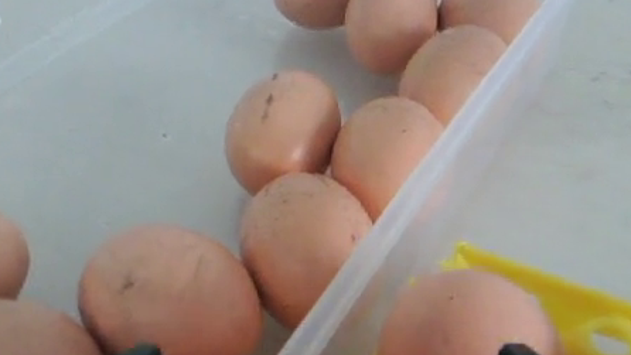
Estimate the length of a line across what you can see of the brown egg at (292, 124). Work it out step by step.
True size ≈ 4.4 cm
Edges: (225, 145), (339, 110)
Apparent size = sqrt((339 - 225)^2 + (145 - 110)^2) = 119 px
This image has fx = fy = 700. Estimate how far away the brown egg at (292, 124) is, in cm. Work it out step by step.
Distance from the camera = focal length * true size / apparent size = 700 * 4.4 / 119 = 25.9 cm
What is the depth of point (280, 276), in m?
0.21
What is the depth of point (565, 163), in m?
0.30
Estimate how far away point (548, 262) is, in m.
0.25
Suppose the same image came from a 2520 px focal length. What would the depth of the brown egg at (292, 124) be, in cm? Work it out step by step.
Distance from the camera = focal length * true size / apparent size = 2520 * 4.4 / 119 = 93.2 cm
